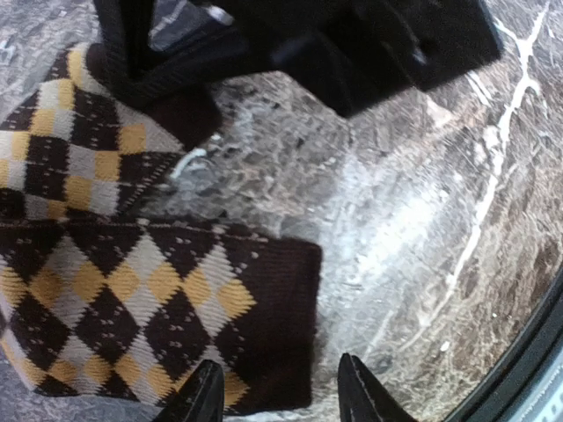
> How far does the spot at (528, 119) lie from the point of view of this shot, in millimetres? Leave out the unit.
124
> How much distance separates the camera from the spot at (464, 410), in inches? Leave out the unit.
4.6
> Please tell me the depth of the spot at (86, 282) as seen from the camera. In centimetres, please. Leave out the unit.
9.0
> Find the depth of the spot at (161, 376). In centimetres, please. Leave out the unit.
9.8
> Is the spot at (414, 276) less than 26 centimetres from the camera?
Yes
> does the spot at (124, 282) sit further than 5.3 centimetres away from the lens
Yes
